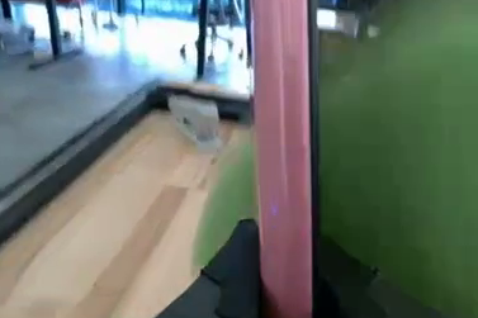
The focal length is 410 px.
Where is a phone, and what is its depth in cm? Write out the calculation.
Position in the image: (279, 132)
Edges: (256, 169), (315, 169)
Span in pixels = 315 - 256 = 59 px
Physical span ≈ 1.0 cm
Depth = focal length × physical span / span in pixels = 410 × 1.0 / 59 = 6.9 cm
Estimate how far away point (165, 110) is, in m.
0.644
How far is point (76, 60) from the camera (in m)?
3.360
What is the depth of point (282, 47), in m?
0.067
